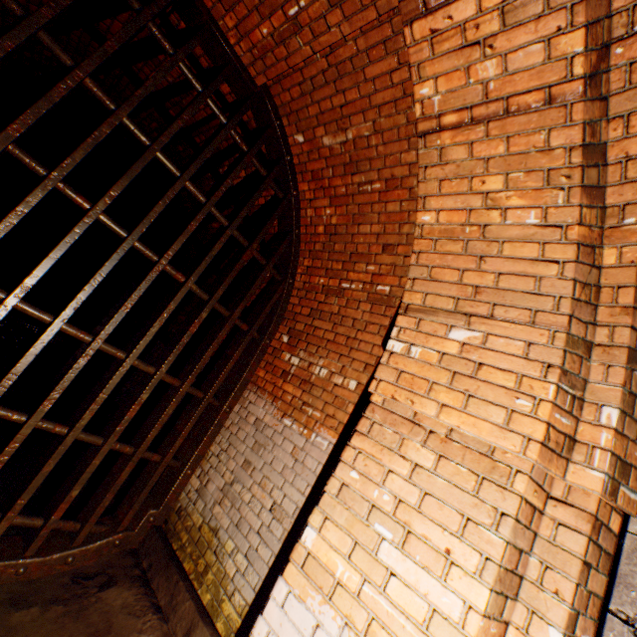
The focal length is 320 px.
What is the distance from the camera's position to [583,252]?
1495 millimetres

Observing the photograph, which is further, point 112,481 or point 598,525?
point 112,481

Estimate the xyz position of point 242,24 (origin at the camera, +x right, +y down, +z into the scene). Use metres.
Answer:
(-0.63, -2.42, 2.62)

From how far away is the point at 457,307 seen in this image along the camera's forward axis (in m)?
1.80

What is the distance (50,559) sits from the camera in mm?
2605

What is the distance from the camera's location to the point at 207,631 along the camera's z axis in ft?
7.56

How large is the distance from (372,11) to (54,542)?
4.76 meters

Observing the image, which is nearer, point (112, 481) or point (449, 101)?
point (449, 101)

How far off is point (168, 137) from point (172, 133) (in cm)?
5

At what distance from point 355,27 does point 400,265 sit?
1736mm

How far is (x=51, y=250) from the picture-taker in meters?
2.37

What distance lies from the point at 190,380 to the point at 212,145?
2.25 meters

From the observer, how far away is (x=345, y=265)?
3295mm

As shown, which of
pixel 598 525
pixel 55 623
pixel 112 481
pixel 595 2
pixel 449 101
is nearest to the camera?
pixel 595 2

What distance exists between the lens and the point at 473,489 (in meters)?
1.45

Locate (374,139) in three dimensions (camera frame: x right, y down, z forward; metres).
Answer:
(0.48, -1.54, 2.74)

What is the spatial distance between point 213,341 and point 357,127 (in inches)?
96.7

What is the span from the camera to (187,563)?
282cm

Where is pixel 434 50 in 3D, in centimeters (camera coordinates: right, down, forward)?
(57, -132, 157)

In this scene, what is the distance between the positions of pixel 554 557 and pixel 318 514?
108 centimetres

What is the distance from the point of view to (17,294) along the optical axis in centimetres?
221

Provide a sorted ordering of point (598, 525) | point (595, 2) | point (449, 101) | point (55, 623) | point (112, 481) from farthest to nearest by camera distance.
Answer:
point (112, 481), point (55, 623), point (449, 101), point (598, 525), point (595, 2)
